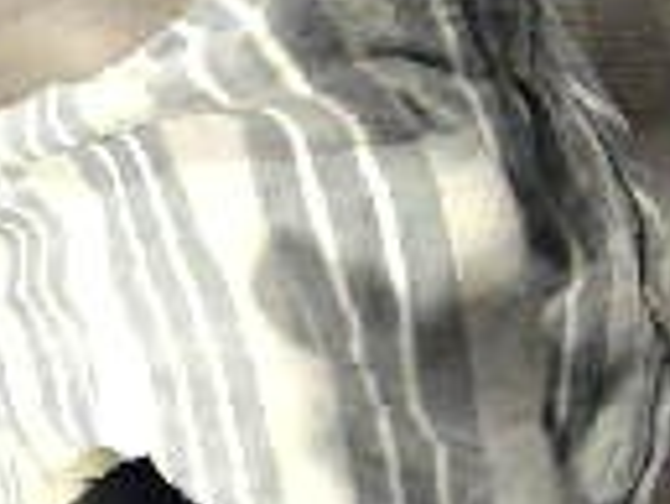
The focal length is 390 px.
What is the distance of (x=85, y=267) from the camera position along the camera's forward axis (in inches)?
4.59

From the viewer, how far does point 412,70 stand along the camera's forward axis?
0.322 ft

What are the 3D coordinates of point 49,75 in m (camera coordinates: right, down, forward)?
(-0.114, -0.077, 0.124)

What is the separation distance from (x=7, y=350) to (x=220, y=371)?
108mm

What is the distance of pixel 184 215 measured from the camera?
0.348 ft

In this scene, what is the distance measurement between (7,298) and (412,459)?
0.527ft

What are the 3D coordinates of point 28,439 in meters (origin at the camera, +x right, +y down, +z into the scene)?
(-0.132, 0.092, 0.133)

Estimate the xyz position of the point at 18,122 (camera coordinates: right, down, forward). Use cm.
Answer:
(-8.9, -3.9, 8.5)

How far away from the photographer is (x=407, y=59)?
10.3 cm

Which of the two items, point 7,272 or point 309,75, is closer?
point 309,75

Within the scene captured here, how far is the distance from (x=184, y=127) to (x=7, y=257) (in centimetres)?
10.5

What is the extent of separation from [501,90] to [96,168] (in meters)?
0.122

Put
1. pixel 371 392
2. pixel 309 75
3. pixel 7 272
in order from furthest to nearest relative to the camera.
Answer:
1. pixel 7 272
2. pixel 371 392
3. pixel 309 75

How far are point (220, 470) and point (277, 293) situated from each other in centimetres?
6.3

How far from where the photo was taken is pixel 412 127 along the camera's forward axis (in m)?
0.082

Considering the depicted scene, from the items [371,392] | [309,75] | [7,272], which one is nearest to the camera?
[309,75]

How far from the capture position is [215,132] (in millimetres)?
95

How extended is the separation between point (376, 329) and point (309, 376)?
0.024 m

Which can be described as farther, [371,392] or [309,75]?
[371,392]

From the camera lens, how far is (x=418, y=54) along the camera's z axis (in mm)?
104

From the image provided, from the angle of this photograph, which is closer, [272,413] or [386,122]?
[386,122]

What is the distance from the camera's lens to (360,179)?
89 millimetres

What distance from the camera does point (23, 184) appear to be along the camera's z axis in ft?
0.352
